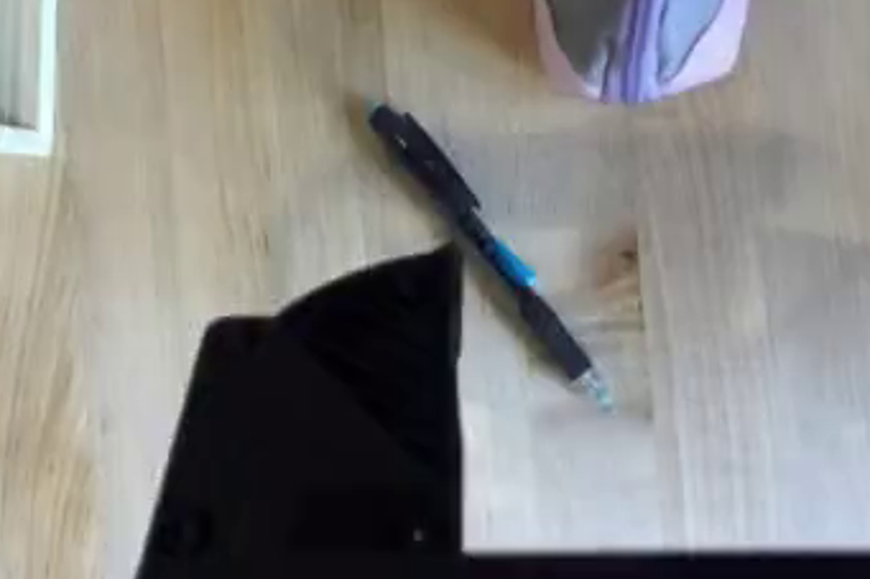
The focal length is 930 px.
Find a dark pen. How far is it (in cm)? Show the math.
Position in the image: (404, 136)
Edges: (379, 106), (611, 400)
Apparent size = √((611 - 379)² + (400 - 106)²) = 375 px
Real size ≈ 14.4 cm
Distance = focal length · real size / apparent size = 930 · 14.4 / 375 = 35.7 cm
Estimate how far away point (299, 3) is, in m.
0.375
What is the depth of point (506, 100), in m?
0.363
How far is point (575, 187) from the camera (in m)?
0.359
